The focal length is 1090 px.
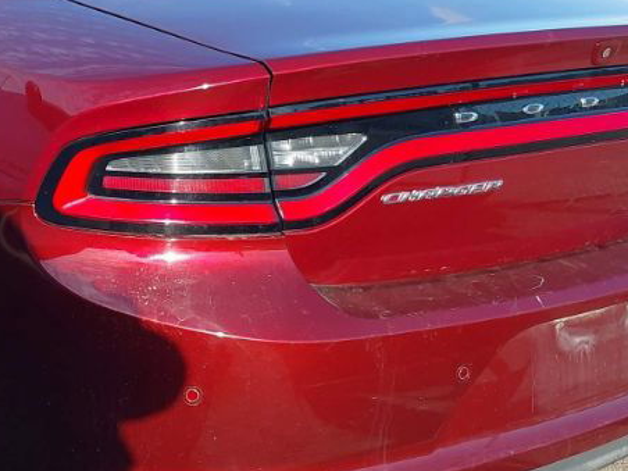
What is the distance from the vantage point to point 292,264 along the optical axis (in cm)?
174

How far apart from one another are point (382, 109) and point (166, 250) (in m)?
0.42

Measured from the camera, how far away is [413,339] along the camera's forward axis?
1796mm

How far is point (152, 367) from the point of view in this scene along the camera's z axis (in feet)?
5.45

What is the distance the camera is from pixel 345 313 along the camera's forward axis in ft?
5.78

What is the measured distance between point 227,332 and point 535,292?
61 centimetres

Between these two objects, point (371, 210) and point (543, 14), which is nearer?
point (371, 210)

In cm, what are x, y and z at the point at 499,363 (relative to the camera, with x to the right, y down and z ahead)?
(31, 22, 193)

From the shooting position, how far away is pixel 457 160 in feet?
6.09

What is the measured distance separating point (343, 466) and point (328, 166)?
489 mm

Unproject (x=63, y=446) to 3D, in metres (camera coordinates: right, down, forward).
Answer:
(-0.41, 0.35, 1.77)

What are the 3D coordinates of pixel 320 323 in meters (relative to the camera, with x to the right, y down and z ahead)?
(0.01, 0.14, 1.72)

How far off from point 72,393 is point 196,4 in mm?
747

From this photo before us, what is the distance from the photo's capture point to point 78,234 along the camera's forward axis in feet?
5.46

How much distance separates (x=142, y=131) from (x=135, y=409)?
0.43m

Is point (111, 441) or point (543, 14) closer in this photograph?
point (111, 441)

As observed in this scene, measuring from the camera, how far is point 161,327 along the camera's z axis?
1.64m

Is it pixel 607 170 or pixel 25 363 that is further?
pixel 607 170

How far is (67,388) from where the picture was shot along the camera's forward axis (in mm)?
1718

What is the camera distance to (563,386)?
2.07 metres

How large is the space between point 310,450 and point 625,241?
0.84m
